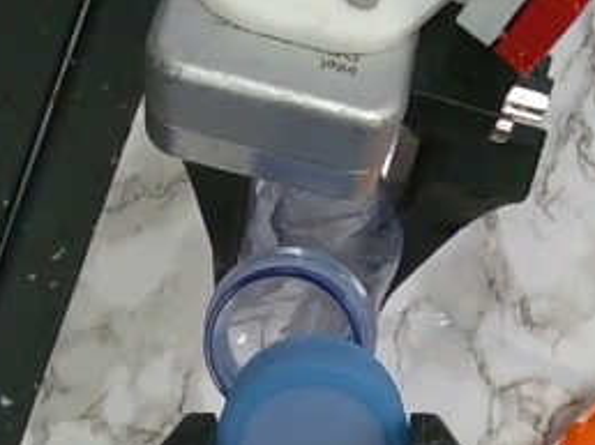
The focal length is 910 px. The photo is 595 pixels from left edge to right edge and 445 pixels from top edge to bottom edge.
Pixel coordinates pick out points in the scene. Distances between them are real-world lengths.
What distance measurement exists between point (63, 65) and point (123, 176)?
5.6 centimetres

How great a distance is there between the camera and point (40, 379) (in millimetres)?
417

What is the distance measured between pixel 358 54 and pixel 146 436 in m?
0.309

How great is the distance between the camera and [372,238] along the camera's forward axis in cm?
25.3

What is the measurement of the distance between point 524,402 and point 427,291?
0.240 ft

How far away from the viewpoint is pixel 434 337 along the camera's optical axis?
1.405 ft

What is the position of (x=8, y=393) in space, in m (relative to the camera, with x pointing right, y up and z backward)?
(-0.132, -0.079, -0.417)

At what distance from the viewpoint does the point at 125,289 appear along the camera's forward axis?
1.371ft

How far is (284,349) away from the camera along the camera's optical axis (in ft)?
0.468

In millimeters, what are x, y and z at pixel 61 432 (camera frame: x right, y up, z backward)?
(-108, -96, -413)

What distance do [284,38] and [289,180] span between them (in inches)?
0.98

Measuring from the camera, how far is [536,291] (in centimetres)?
43.3

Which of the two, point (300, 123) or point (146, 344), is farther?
point (146, 344)

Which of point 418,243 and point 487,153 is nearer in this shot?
point 487,153

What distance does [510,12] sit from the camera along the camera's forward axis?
0.443 ft

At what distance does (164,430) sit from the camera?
0.417 m

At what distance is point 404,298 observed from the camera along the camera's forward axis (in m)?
0.427

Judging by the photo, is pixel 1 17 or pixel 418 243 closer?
pixel 418 243

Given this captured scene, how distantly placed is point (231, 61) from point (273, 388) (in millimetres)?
50

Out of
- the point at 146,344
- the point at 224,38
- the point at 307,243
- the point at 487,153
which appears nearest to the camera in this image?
the point at 224,38

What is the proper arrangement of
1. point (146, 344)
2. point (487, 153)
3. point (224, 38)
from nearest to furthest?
point (224, 38) → point (487, 153) → point (146, 344)

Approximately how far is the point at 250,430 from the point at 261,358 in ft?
0.039

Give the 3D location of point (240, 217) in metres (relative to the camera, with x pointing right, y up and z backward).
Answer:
(-0.015, 0.001, -0.255)
